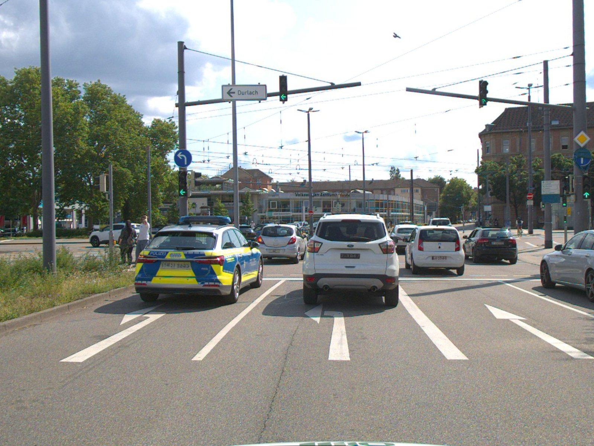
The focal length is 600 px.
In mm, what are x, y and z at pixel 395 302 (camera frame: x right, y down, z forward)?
(1798, 1389, 10923)

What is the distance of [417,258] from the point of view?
18.2 meters

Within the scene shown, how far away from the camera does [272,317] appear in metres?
9.81

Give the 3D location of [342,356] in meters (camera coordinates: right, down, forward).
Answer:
(0.53, 1.48, 6.94)

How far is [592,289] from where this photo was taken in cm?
1257

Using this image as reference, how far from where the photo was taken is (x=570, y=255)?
13519 mm

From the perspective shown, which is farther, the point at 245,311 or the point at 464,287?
the point at 464,287

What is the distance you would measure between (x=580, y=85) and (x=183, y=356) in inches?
737

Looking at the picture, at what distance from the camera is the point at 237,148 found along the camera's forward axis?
27.7 metres

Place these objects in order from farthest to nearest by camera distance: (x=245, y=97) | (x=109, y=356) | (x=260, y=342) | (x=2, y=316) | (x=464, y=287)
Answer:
1. (x=245, y=97)
2. (x=464, y=287)
3. (x=2, y=316)
4. (x=260, y=342)
5. (x=109, y=356)

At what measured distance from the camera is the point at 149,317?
9895 mm

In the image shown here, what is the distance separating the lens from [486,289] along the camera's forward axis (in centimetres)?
1444

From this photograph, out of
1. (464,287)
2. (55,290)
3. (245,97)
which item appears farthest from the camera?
(245,97)

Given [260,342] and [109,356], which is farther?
[260,342]

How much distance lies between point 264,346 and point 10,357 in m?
2.92

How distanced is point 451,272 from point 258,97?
8.44 metres

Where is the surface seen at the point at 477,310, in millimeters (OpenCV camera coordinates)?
(3265, 1510, 10759)

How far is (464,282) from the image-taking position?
1622 centimetres

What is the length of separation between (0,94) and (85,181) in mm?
13816

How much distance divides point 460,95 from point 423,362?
51.5 ft

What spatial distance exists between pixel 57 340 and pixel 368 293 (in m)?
5.44

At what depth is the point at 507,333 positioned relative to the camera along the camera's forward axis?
27.9 feet

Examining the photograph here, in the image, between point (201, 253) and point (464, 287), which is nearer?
point (201, 253)
